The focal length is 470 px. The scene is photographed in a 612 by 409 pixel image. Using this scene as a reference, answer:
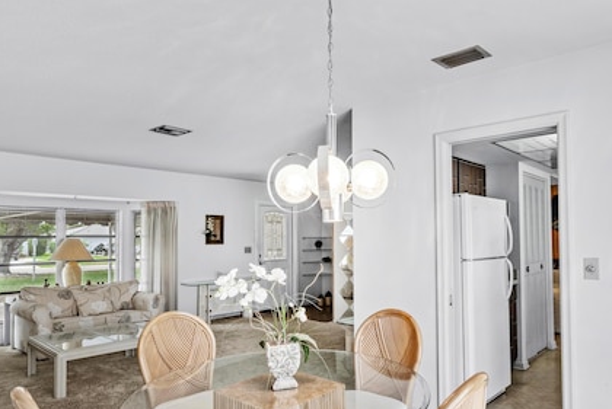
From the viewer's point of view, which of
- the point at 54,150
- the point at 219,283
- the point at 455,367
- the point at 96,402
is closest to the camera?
the point at 219,283

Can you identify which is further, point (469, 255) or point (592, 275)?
point (469, 255)

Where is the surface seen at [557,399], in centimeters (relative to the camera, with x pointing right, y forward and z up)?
(199, 344, -155)

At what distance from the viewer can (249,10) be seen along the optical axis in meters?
2.37

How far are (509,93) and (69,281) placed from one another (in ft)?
19.2

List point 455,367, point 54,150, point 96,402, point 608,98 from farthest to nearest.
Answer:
point 54,150 > point 96,402 > point 455,367 > point 608,98

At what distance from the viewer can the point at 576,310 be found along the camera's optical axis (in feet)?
8.23

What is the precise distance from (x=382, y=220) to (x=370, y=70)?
1.10 metres

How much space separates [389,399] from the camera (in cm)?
189

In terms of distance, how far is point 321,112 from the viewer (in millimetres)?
4216

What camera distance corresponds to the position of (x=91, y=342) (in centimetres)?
455

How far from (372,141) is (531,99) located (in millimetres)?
1228

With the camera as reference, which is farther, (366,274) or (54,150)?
(54,150)

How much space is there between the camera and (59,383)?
406 centimetres

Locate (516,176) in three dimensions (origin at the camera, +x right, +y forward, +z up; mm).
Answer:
(2185, 4637, 286)

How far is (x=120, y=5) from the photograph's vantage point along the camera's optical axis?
7.75ft

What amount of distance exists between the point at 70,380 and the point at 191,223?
342cm

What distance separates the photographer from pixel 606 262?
7.94 feet

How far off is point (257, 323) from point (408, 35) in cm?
577

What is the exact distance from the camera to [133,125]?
468cm

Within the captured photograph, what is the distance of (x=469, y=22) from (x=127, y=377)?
426 cm

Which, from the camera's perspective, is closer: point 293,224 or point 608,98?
point 608,98

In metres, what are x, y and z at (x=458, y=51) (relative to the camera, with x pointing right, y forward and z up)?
(0.90, 2.70, 0.90)
